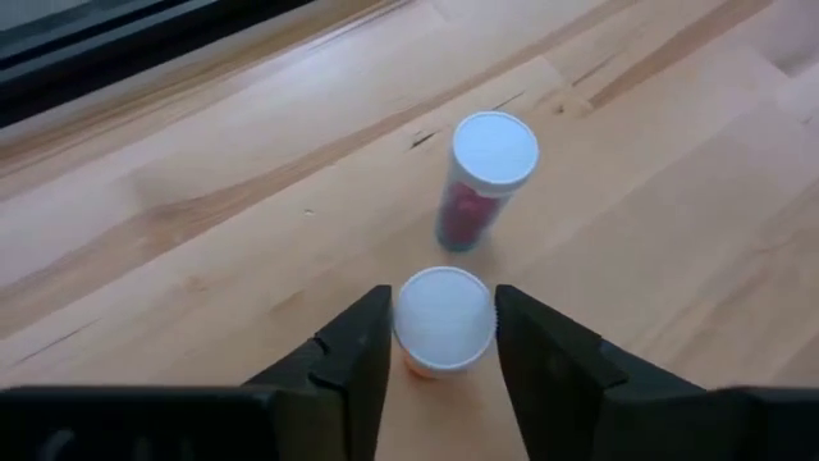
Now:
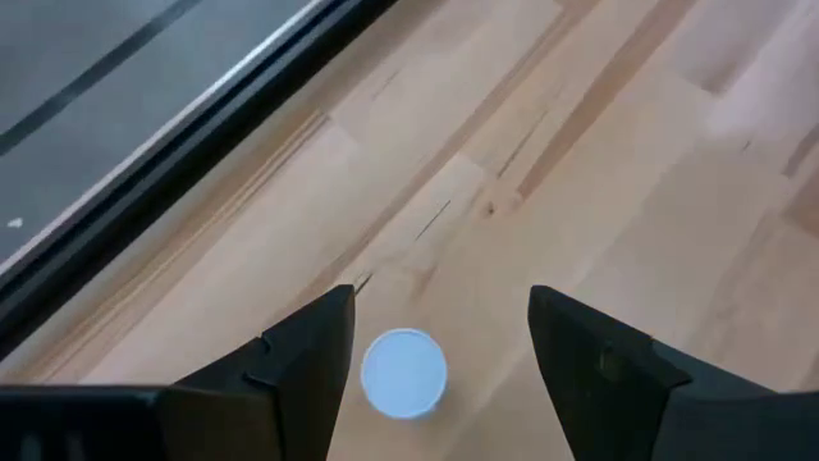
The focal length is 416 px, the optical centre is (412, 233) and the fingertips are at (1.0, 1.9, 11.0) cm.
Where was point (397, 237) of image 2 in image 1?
[467, 108]
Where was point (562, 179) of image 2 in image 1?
[632, 104]
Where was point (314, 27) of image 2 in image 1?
out of view
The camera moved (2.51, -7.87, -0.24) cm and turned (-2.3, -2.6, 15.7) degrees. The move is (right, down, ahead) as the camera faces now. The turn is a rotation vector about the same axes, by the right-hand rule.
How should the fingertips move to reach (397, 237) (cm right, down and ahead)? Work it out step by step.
Same point in image 1: (467, 108)
Lens distortion: small
Without the rotation = (467, 108) rotated by (2.3, 2.6, -15.7) degrees = (448, 76)
Parallax in y = 76 − 237 = -161 px
Pixels from centre = 76 − 233 = -157 px
Depth = (focal length × move down − pixels from centre × move ahead) / parallax = (416 × (-7.87) − (-157) × (-0.24)) / (-161) = (-3273.92 − 37.68) / (-161) = -3311.6 / (-161) = 20.6 cm
Right of the camera = (x − centre x) × depth / focal length = (397 − 412) × 20.6 / 416 = -0.7 cm
Down from the camera = (y − centre y) × depth / focal length = (237 − 233) × 20.6 / 416 = 0.2 cm
From the fingertips = (right, down, depth) − fingertips = (-0.7, 0.2, 20.6) − (1.0, 1.9, 11.0) = (-1.7, -1.7, 9.6) cm
If I closed now, would that point be between the fingertips? no
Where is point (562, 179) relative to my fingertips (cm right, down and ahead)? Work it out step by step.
Same point in image 1: (632, 104)
Lens distortion: small
Without the rotation = (632, 104) rotated by (2.3, 2.6, -15.7) degrees = (613, 22)
Parallax in y = 22 − 179 = -157 px
Pixels from centre = 22 − 233 = -211 px
Depth = (focal length × move down − pixels from centre × move ahead) / parallax = (416 × (-7.87) − (-211) × (-0.24)) / (-157) = (-3273.92 − 50.64) / (-157) = -3324.56 / (-157) = 21.2 cm
Right of the camera = (x − centre x) × depth / focal length = (562 − 412) × 21.2 / 416 = 7.6 cm
Down from the camera = (y − centre y) × depth / focal length = (179 − 233) × 21.2 / 416 = -2.8 cm
From the fingertips = (right, down, depth) − fingertips = (7.6, -2.8, 21.2) − (1.0, 1.9, 11.0) = (6.6, -4.7, 10.2) cm
If I closed now, would that point be between the fingertips? no
